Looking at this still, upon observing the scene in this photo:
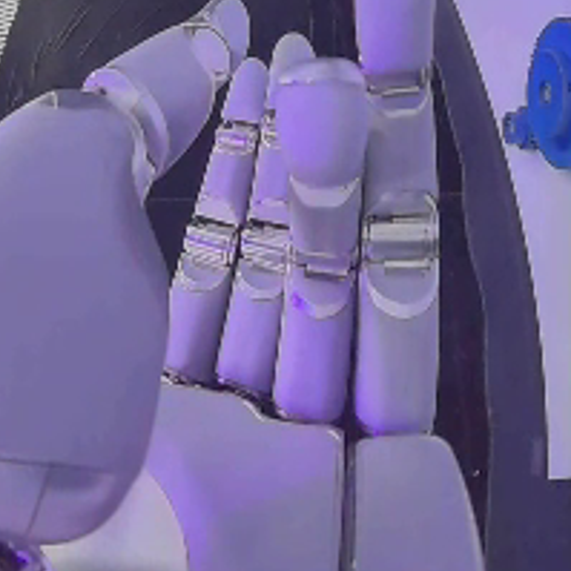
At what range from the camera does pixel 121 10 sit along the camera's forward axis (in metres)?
0.905

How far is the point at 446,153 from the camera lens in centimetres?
77.1

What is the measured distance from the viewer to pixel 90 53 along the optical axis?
0.866 m

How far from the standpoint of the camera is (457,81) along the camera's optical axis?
319 millimetres

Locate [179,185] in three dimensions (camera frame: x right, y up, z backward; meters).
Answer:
(-0.215, 0.163, -0.762)

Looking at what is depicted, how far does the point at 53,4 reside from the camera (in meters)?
0.943

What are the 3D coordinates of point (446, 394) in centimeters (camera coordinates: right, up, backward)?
(27.9, -15.5, -67.3)

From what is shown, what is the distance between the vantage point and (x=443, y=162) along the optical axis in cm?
75.9

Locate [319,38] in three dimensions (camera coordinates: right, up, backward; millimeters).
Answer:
(102, 440, -831)

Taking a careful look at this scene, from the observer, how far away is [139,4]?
905 millimetres

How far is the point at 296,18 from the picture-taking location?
854mm

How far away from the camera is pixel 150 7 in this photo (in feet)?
2.944
